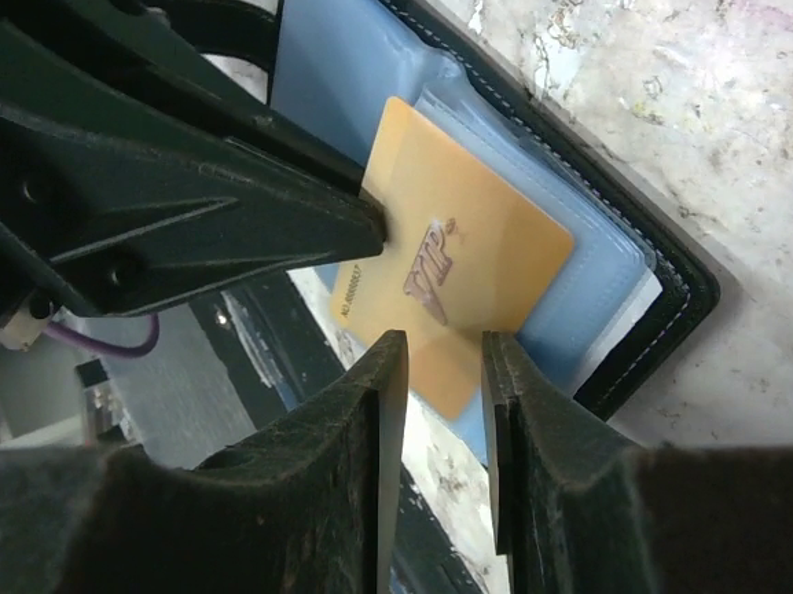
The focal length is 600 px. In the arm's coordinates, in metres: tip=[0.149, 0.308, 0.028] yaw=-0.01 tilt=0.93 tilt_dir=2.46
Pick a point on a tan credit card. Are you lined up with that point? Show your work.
Tan credit card: at (459, 277)
Going straight down, the gripper lands at: (468, 332)
Offset right in the picture ≈ -0.001 m
Offset up in the picture ≈ 0.015 m
Picture right, in the arm's axes = (cos(yaw), sin(yaw)) = (cos(-0.01), sin(-0.01)) = (1.000, -0.010)
Picture up, in the arm's axes = (-sin(yaw), cos(yaw)) = (0.010, 1.000)
Move = offset right × picture right + offset up × picture up = -0.001 × (1.000, -0.010) + 0.015 × (0.010, 1.000) = (-0.001, 0.015) m
New position = tip + move = (0.149, 0.308) + (-0.001, 0.015) = (0.148, 0.323) m
Length of the move = √((-0.001)² + 0.015²) = 0.015 m
Lined up (within 0.02 m)? 0.015 < 0.02, so yes
